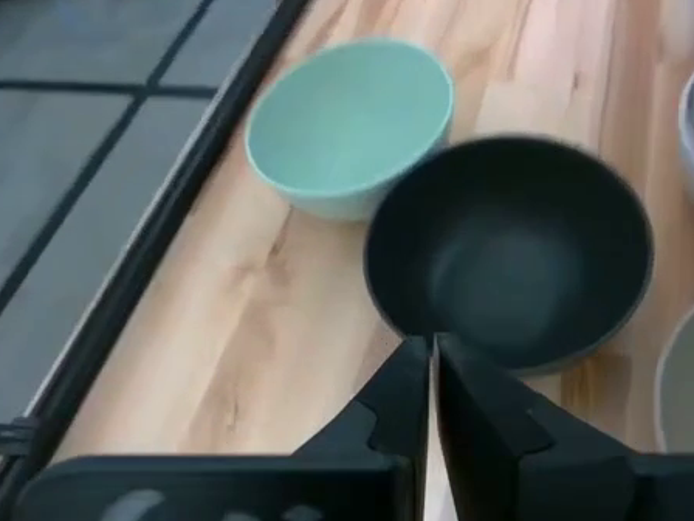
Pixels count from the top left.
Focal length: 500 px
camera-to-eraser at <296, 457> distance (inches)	not in view
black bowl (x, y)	<508, 264>
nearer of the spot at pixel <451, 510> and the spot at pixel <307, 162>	spot at pixel <451, 510>
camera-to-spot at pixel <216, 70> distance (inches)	76.5
